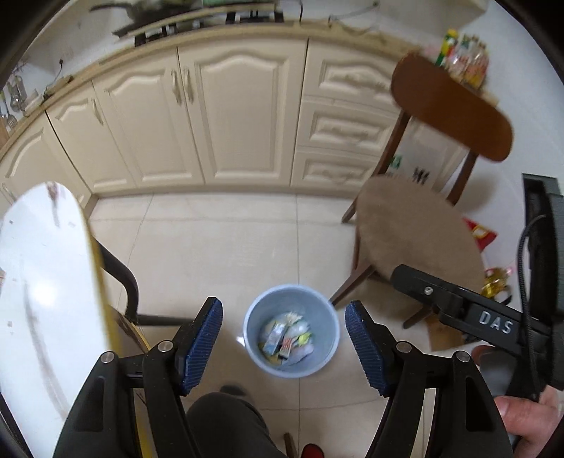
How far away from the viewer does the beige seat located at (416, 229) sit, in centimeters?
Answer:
Approx. 51.4 centimeters
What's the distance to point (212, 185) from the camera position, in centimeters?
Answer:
Approx. 102.8 centimeters
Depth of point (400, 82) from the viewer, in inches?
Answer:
Approx. 15.6 inches
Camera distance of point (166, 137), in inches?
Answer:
Approx. 29.6 inches
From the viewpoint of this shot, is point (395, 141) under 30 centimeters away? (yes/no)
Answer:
No
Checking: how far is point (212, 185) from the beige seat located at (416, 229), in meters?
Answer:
Approx. 0.906 meters
